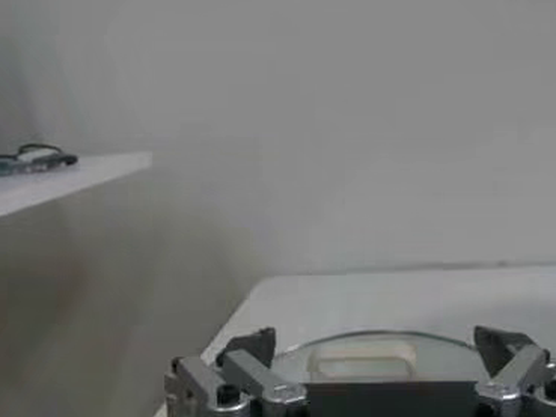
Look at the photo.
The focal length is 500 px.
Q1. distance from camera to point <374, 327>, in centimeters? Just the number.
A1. 54.7

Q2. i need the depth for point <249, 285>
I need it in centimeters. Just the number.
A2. 77.3

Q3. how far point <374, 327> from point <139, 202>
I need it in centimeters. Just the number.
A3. 42.0

